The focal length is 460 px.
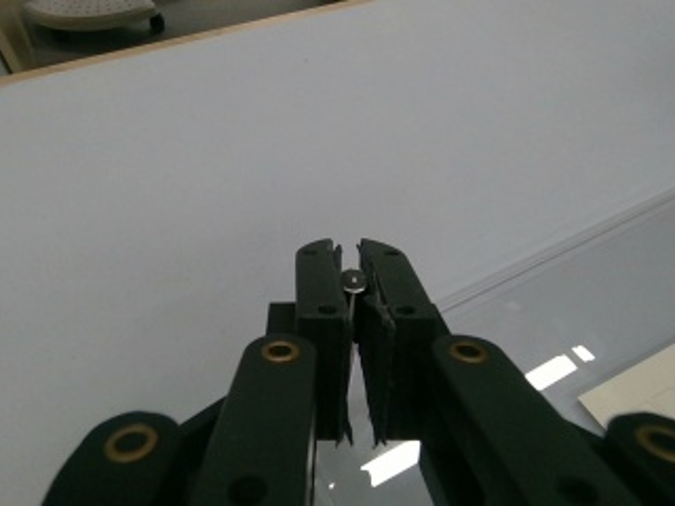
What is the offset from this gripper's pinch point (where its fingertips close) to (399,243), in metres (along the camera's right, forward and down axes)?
(0.024, 0.074, -0.010)

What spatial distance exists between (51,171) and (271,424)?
8.00 inches

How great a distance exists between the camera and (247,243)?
182 mm

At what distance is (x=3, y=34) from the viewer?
3.281ft

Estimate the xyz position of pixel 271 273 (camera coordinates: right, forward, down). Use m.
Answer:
(-0.026, 0.173, 0.008)

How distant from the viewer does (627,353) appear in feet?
0.53

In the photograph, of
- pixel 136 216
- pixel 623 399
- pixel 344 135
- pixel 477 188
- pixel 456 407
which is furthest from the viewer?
pixel 344 135

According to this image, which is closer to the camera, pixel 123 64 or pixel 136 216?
pixel 136 216

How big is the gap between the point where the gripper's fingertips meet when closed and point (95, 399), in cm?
8.9

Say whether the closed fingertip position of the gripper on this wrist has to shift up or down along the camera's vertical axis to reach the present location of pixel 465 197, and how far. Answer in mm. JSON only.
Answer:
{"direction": "up", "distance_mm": 31}

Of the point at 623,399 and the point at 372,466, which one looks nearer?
the point at 372,466

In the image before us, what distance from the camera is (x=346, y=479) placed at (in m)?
0.13

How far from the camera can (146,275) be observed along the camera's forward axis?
0.554 ft

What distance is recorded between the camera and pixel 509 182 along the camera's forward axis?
0.702 feet

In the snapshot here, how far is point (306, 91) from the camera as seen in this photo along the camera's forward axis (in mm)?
256

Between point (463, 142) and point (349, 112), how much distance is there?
0.06 m

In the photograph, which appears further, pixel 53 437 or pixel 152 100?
pixel 152 100

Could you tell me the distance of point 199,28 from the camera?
1.57m

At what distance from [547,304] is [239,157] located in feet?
0.48

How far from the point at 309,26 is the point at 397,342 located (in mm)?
288

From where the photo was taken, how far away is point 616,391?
0.495 ft

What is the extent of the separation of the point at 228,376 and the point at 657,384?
13.6cm

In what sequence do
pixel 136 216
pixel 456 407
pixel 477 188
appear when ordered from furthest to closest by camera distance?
pixel 477 188
pixel 136 216
pixel 456 407

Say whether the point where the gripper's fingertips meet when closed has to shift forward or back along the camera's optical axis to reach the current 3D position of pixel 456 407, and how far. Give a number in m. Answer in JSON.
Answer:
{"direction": "back", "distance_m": 0.049}

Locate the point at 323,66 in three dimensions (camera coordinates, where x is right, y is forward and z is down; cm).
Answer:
(-0.9, 27.4, -11.3)

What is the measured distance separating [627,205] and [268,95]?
0.18 m

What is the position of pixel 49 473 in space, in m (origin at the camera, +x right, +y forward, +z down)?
(-0.082, 0.123, 0.063)
